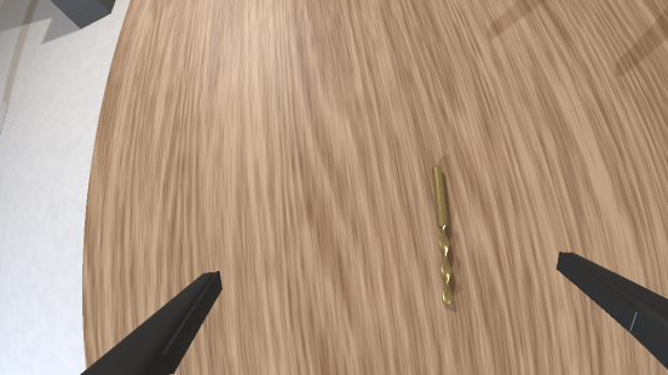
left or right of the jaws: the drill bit right
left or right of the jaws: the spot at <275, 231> left
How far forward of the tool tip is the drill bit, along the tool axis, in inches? around 2.7 in
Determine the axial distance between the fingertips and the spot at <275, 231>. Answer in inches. around 3.5 in
